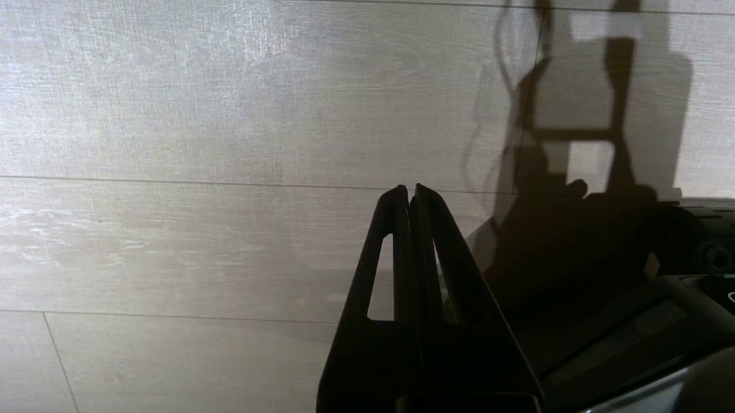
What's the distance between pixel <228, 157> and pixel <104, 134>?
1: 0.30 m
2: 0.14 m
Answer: 2
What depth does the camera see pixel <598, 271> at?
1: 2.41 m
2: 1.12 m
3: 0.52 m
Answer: 3
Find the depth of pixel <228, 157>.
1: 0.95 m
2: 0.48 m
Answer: 2
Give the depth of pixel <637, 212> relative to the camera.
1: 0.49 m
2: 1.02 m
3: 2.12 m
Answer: 1
